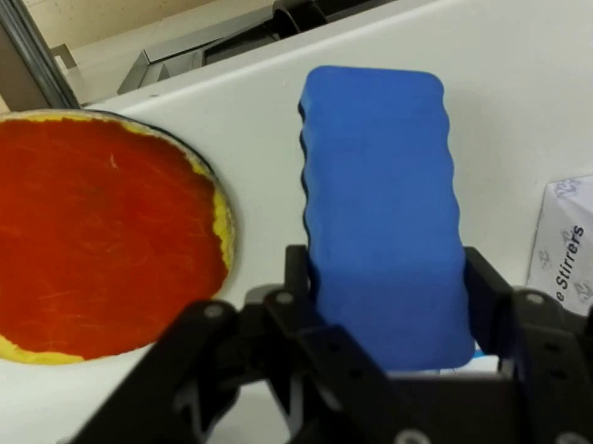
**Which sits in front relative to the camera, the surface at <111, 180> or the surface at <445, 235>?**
The surface at <445, 235>

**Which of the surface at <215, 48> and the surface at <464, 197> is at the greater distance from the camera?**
The surface at <215, 48>

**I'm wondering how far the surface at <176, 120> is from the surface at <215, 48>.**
13.6 inches

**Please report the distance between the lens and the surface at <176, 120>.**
8.5 inches

